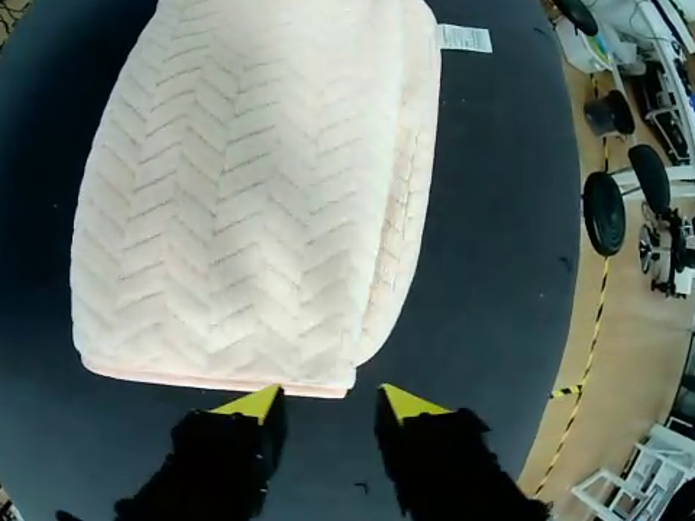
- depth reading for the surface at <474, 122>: 21.0 cm
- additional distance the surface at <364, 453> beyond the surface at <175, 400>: 2.8 cm
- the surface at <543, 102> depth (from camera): 22.6 cm
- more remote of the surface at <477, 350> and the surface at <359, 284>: the surface at <477, 350>
